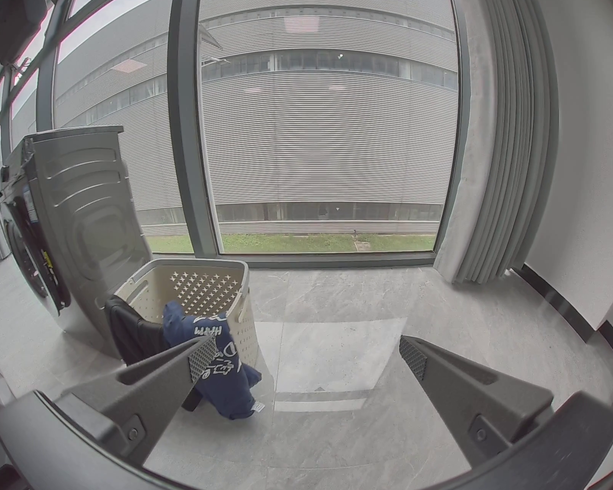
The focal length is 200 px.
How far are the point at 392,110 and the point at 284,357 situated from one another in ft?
3.993

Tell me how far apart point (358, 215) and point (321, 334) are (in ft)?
2.225

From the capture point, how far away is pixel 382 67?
733mm

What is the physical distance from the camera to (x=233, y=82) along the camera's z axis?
764mm

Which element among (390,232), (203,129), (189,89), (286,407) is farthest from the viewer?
(390,232)

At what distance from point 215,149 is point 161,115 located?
1.232 ft

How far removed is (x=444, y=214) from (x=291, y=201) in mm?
949

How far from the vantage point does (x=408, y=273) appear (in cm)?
109.3

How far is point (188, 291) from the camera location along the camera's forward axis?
2.081ft

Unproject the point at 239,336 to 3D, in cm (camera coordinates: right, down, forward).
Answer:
(-16.9, 23.6, 46.7)

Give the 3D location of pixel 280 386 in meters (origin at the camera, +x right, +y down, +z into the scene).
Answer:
(-0.083, 0.455, 0.557)

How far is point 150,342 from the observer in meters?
0.371

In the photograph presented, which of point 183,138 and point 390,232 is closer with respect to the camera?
point 183,138

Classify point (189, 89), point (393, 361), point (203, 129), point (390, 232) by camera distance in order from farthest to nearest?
point (390, 232) > point (203, 129) > point (189, 89) > point (393, 361)

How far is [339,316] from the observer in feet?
2.737

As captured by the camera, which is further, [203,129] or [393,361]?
[203,129]

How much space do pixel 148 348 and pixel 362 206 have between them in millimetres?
1110

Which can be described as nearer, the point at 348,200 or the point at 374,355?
the point at 374,355

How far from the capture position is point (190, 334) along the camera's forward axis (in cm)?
33.8

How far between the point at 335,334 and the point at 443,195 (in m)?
1.023

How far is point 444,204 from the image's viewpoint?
1.074 metres

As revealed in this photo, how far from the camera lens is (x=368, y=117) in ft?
2.829

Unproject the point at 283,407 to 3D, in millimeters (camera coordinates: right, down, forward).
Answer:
(-67, 489, 493)
